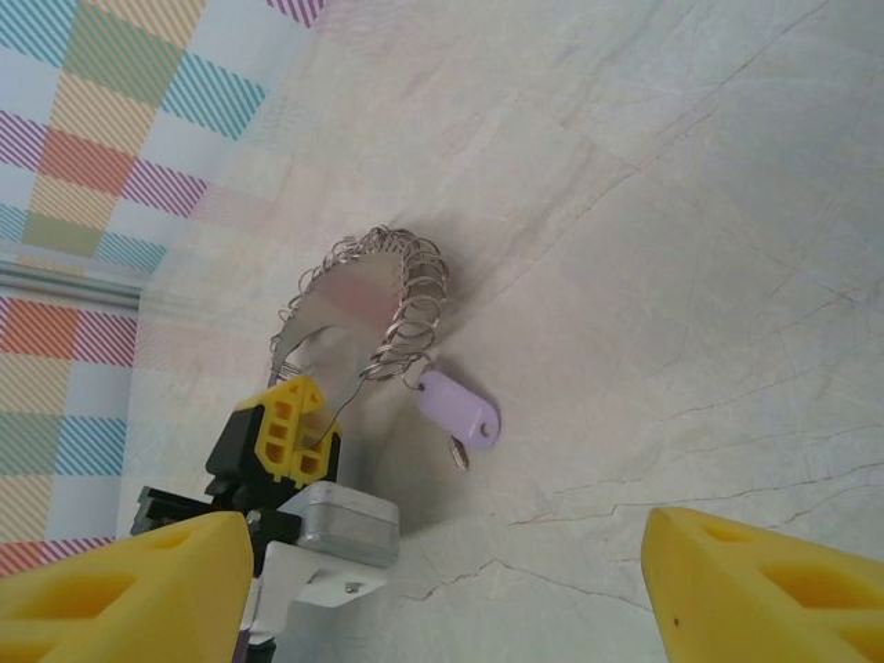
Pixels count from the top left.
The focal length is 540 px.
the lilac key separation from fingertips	15.1 cm.
